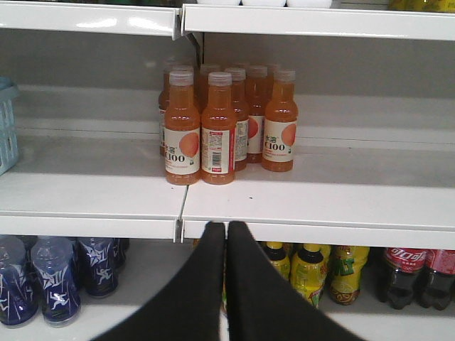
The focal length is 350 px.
what in-plane offset gets the end effector aligned with the white shelving at pixel 18,14 in the wrist cam view left 0.242 m; up 0.081 m
How far forward of the tool tip is the white shelving at pixel 18,14, along the tool axis? 0.354 m
